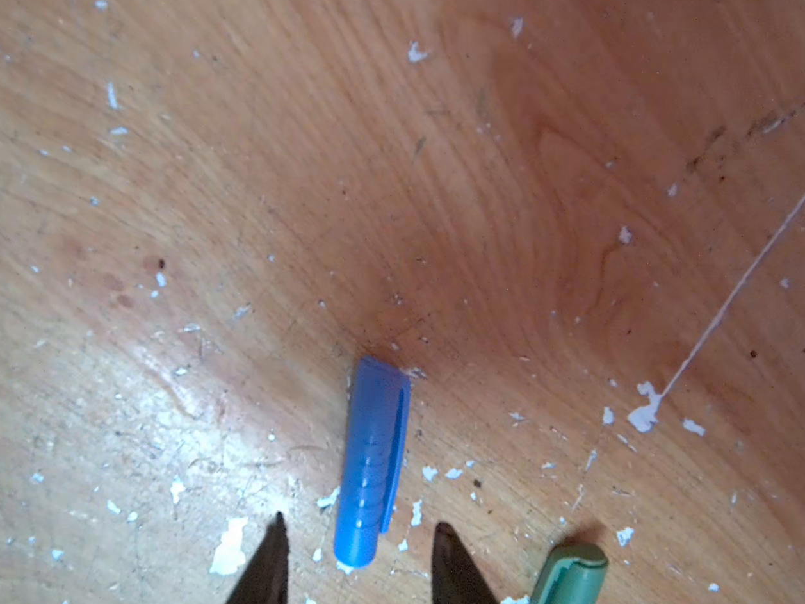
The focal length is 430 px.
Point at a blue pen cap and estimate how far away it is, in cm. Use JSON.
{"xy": [381, 384], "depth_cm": 11.7}
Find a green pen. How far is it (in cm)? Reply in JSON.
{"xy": [573, 574], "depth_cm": 14.3}
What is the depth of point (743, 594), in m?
0.171
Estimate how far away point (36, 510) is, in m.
0.121
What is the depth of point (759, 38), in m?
0.124
